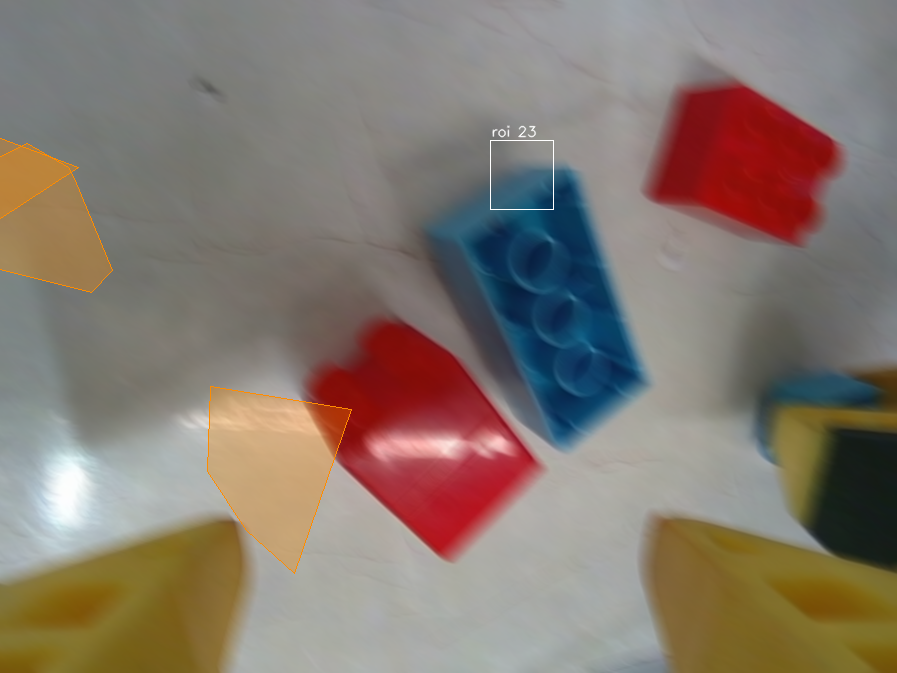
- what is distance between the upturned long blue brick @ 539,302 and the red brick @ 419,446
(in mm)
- 44 mm
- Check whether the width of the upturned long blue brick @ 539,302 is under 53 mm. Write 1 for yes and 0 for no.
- 1
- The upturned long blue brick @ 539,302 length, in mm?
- 66 mm
